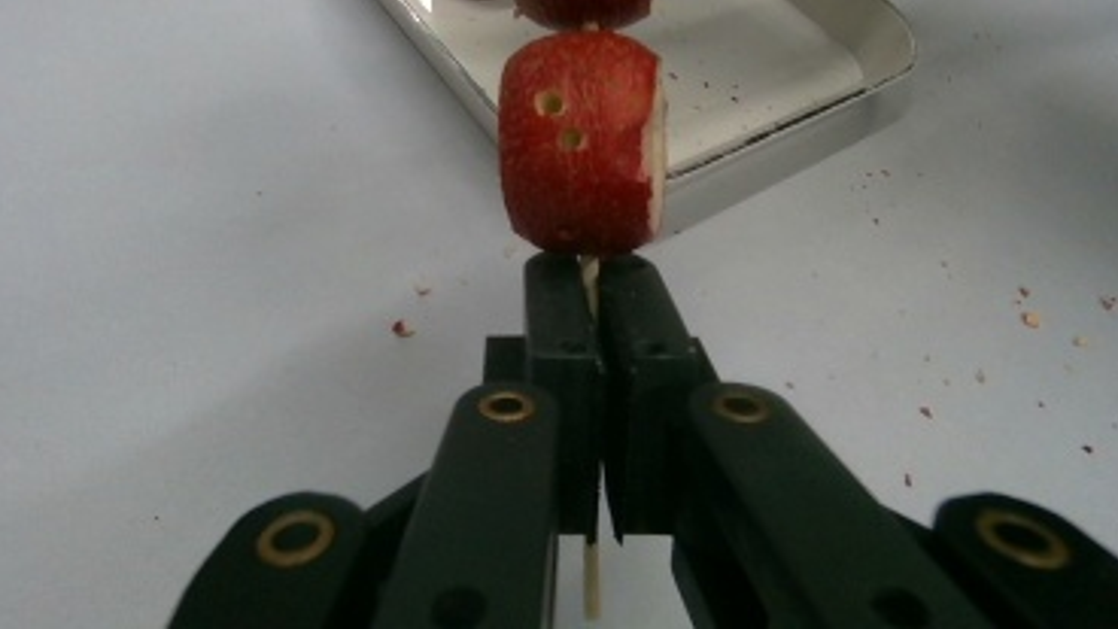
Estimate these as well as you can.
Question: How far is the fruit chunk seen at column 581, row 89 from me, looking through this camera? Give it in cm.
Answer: 8.1 cm

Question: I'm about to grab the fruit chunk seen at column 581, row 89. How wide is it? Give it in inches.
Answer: 0.8 in

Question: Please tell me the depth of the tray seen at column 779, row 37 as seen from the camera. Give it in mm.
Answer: 221 mm

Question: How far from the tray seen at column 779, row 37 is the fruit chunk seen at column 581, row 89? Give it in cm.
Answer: 17.1 cm

